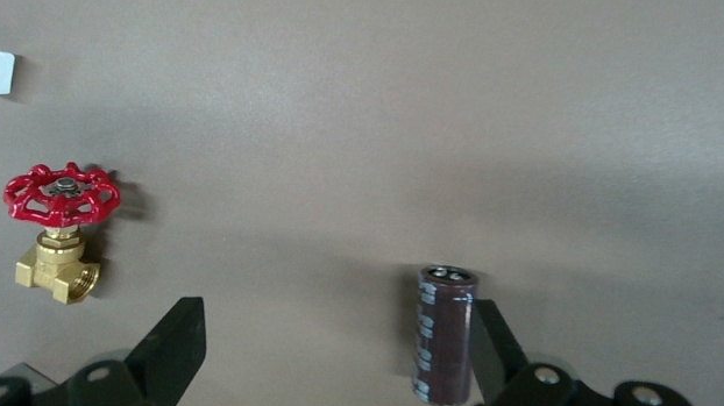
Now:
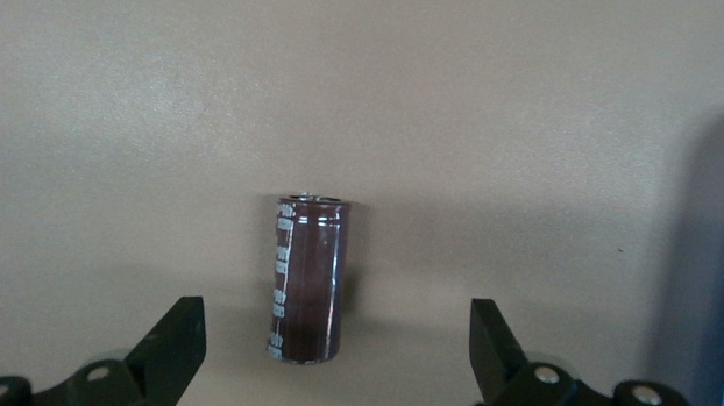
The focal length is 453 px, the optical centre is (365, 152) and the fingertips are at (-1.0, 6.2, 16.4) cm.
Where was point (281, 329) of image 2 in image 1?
[427, 379]
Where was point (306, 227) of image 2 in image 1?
[445, 302]
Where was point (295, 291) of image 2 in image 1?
[437, 351]
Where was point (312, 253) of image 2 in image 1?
[450, 322]
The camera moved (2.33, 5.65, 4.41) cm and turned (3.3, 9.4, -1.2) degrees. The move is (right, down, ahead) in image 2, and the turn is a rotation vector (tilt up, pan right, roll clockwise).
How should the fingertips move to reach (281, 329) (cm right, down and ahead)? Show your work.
Match in image 1: (427, 379)
Lens distortion: small
Without the rotation = (427, 379) rotated by (-3.3, -9.4, 1.2) degrees = (348, 411)
Shift in y = 411 - 329 = 82 px
Pixels from centre = 411 - 152 = 259 px
Depth = (focal length × move down - pixels from centre × move ahead) / shift = (453 × 5.65 - 259 × 4.41) / 82 = (2559.45 - 1142.19) / 82 = 1417.26 / 82 = 17.3 cm
Right of the camera = (x - centre x) × depth / focal length = (281 - 365) × 17.3 / 453 = -3.2 cm
Down from the camera = (y - centre y) × depth / focal length = (329 - 152) × 17.3 / 453 = 6.8 cm
Offset = (right, down, depth) - fingertips = (-3.2, 6.8, 17.3) - (-1.0, 6.2, 16.4) = (-2.2, 0.6, 0.9) cm
Between the fingers? maybe
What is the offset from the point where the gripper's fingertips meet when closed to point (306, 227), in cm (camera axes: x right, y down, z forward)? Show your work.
Match in image 1: (445, 302)
Lens distortion: small
Without the rotation = (445, 302) rotated by (-3.3, -9.4, 1.2) degrees = (367, 330)
Shift in y = 330 - 227 = 103 px
Pixels from centre = 330 - 152 = 178 px
Depth = (focal length × move down - pixels from centre × move ahead) / shift = (453 × 5.65 - 178 × 4.41) / 103 = (2559.45 - 784.98) / 103 = 1774.47 / 103 = 17.2 cm
Right of the camera = (x - centre x) × depth / focal length = (306 - 365) × 17.2 / 453 = -2.2 cm
Down from the camera = (y - centre y) × depth / focal length = (227 - 152) × 17.2 / 453 = 2.8 cm
Offset = (right, down, depth) - fingertips = (-2.2, 2.8, 17.2) - (-1.0, 6.2, 16.4) = (-1.2, -3.4, 0.8) cm
Between the fingers? no
